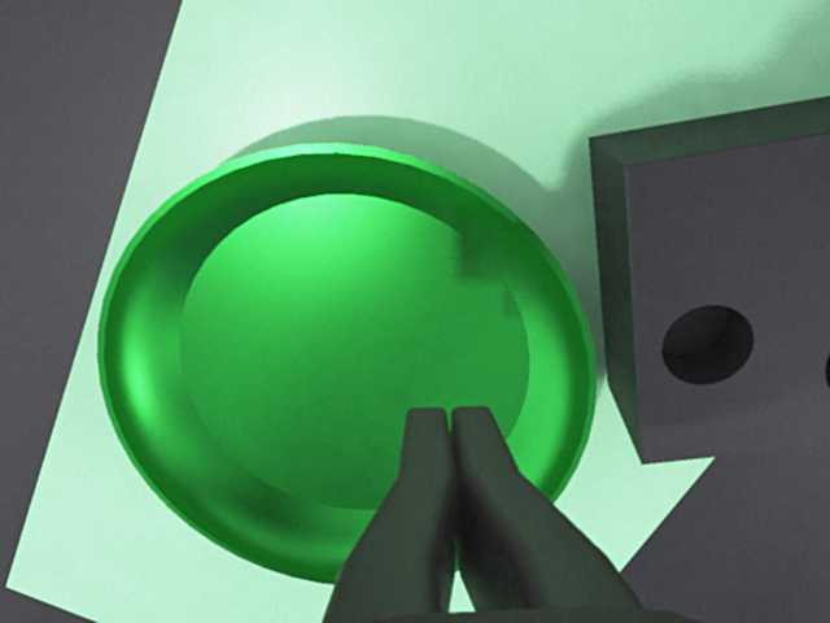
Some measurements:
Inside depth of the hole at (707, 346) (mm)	17
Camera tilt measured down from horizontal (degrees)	67
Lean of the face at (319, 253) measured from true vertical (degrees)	90
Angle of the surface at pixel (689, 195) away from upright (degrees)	90
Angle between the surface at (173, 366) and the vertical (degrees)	57
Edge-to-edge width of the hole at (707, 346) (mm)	22
